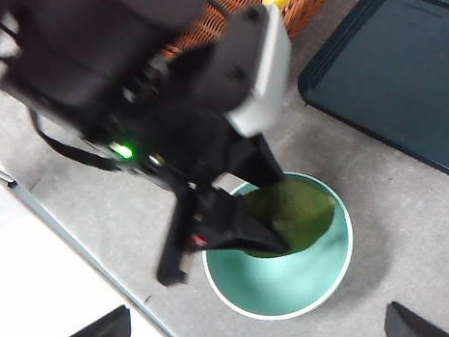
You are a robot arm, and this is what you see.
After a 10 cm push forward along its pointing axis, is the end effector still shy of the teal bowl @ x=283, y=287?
Yes
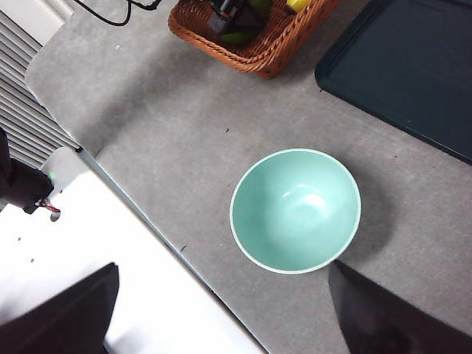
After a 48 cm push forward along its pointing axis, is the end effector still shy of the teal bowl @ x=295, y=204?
No
